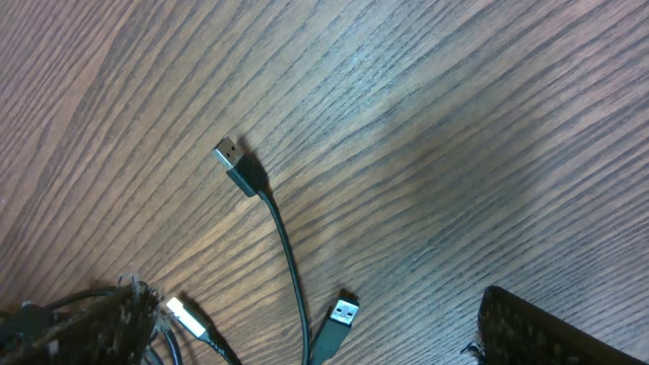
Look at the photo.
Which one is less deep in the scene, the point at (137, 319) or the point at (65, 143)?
The point at (137, 319)

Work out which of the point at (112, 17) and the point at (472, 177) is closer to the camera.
The point at (472, 177)

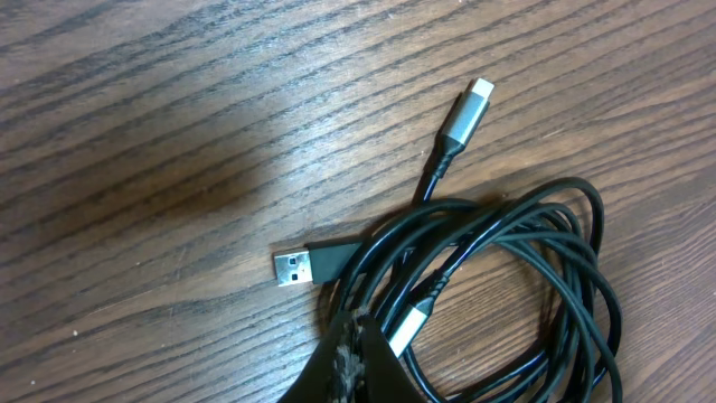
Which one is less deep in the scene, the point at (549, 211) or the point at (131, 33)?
The point at (131, 33)

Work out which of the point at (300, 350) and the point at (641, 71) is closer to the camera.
The point at (300, 350)

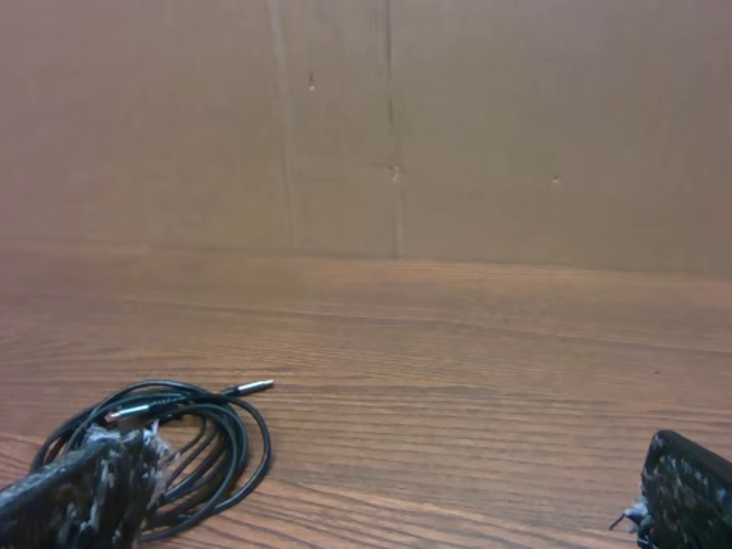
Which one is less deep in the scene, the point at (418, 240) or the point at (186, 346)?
The point at (186, 346)

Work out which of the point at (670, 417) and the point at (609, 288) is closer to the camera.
The point at (670, 417)

